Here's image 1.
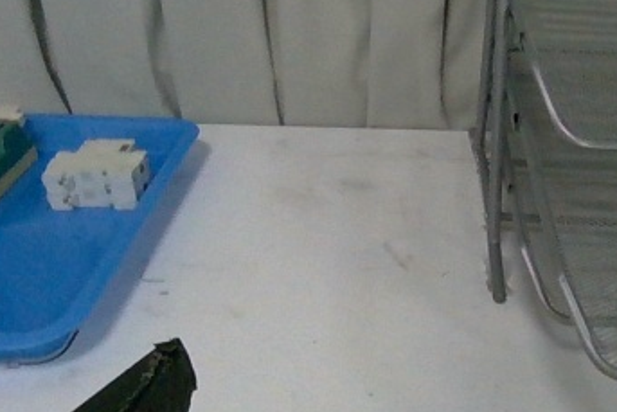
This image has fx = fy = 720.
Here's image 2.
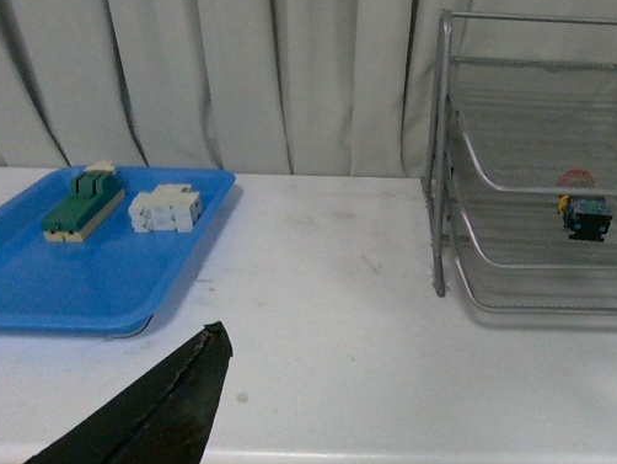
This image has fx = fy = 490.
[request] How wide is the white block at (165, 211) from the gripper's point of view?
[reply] Just about 83mm.
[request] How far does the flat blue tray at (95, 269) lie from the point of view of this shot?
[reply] Close to 539mm.
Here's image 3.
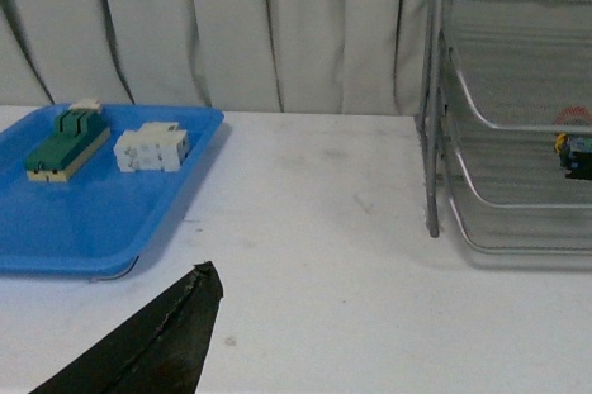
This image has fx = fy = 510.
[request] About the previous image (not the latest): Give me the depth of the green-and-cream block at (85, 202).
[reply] Somewhere near 610mm.
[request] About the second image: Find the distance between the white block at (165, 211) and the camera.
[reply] That's 584mm.
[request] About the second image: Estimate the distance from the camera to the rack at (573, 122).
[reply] It's 682mm away.
